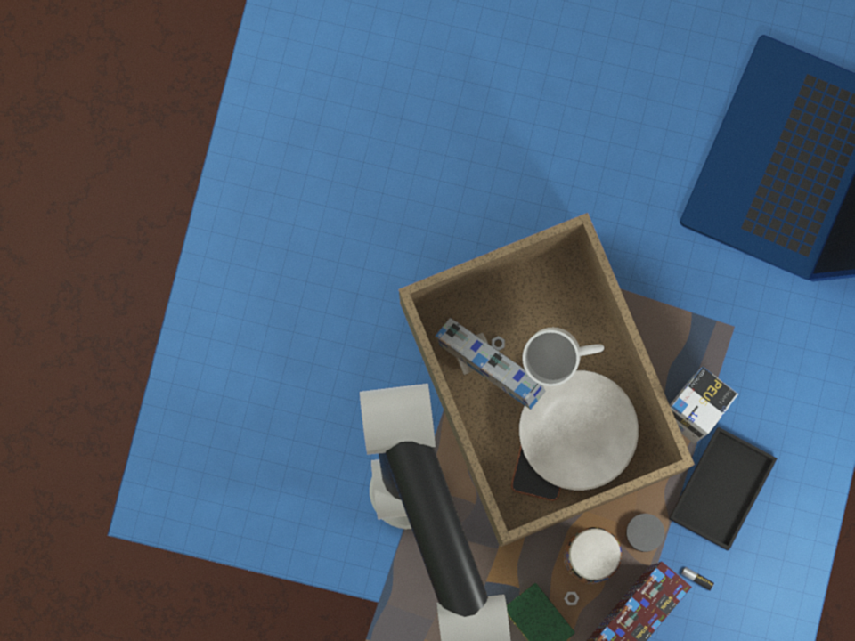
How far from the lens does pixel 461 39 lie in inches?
156.75

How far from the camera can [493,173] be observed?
395.5 centimetres

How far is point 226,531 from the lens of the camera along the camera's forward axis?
388.9cm

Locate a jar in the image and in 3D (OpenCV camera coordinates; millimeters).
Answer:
[592, 555], at (241, 344, 3757)

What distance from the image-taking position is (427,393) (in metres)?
3.477

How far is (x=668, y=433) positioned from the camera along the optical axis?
3.774 metres

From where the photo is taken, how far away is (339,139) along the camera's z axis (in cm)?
396.3

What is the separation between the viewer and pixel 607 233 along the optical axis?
3.943 m

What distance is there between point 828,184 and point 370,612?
1.296 metres

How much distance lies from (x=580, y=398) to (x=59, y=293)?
1297mm

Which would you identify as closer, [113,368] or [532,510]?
[532,510]

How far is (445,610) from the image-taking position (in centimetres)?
350.9

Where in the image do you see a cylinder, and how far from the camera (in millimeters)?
(645, 532), 3861 millimeters

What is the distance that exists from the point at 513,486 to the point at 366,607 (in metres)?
0.913

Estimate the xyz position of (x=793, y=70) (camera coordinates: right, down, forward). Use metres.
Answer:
(0.563, -0.385, 3.961)

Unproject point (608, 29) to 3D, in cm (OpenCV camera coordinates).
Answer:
(28.1, -45.0, 398.3)

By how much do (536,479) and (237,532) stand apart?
1.508 ft
